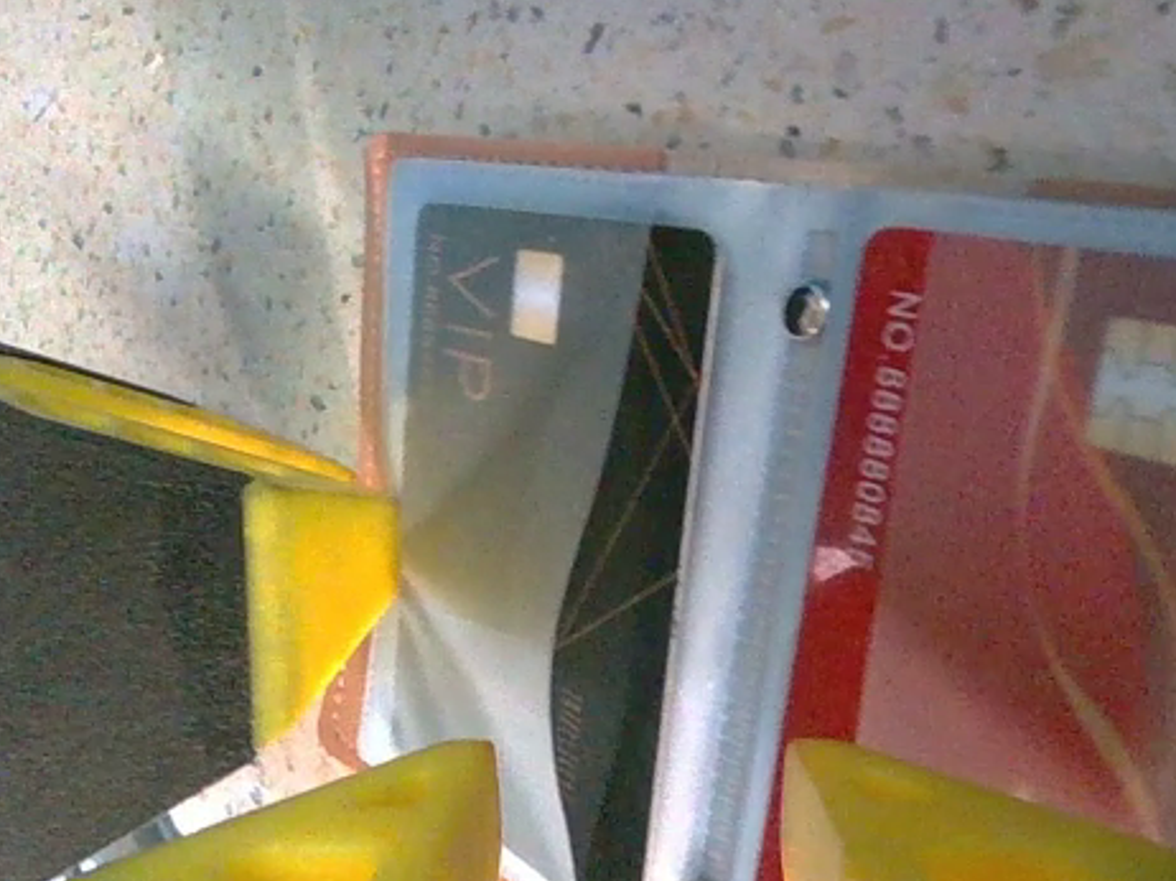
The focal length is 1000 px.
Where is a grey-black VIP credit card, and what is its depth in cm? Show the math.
Location: (556, 327)
Edges: (506, 839), (569, 221)
Size in the image = sqrt((569 - 506)^2 + (839 - 221)^2) = 621 px
Real size: about 8.6 cm
Distance = focal length * real size / size in the image = 1000 * 8.6 / 621 = 13.8 cm
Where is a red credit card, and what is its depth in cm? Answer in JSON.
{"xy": [1121, 576], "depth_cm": 8.8}
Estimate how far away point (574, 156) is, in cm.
13.6
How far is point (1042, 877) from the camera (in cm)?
6.9
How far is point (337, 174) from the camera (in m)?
0.171
